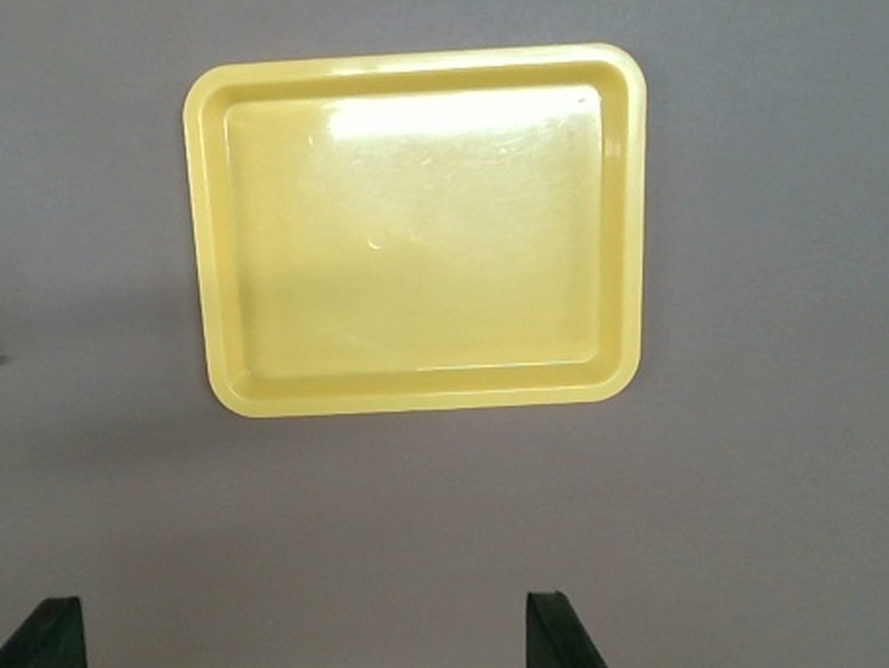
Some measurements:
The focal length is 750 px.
<question>Before the grasp: does the yellow tray fit within a 0.7 meters grip aperture?</question>
<answer>yes</answer>
